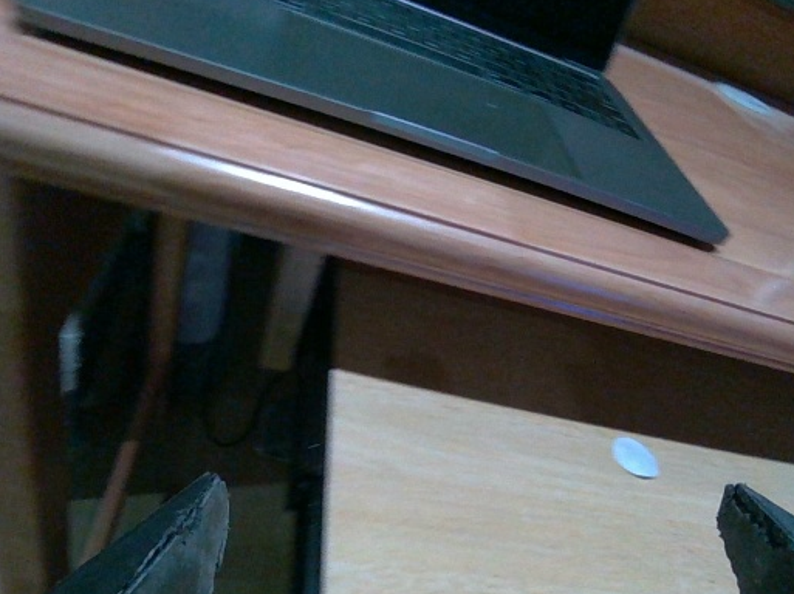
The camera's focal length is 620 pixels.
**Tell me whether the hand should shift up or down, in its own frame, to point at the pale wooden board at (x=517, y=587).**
Down

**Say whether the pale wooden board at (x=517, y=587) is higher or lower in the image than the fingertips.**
Lower

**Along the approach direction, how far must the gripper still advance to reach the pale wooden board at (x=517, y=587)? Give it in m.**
0.08 meters

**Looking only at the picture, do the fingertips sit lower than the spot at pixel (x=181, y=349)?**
Yes

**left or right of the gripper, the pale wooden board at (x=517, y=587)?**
Right

